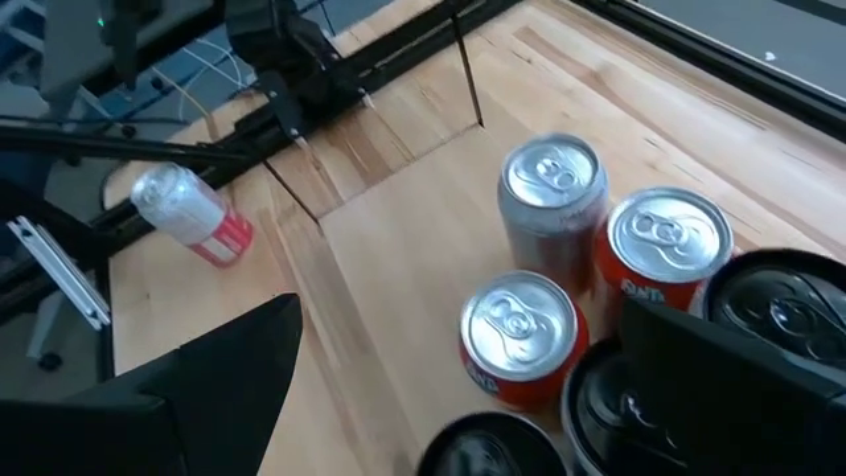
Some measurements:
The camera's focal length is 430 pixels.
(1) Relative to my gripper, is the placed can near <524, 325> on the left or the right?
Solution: To reach the placed can near <524, 325>, the hand has to go right.
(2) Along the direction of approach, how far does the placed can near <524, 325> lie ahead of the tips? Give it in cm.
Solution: Along the tool axis, the placed can near <524, 325> sits beyond the tool tip by 8.1 cm.
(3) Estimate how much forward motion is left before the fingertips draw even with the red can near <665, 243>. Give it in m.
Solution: For the fingertips to be even with the red can near <665, 243>, the arm must advance 0.095 m.
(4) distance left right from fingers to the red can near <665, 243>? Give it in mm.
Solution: Taken left-right from the claw, the red can near <665, 243> is located 101 mm to the right.
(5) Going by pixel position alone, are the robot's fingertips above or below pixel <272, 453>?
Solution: In the shot, the robot's fingertips are above pixel <272, 453>.
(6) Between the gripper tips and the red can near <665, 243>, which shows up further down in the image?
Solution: The gripper tips are further down in the image.
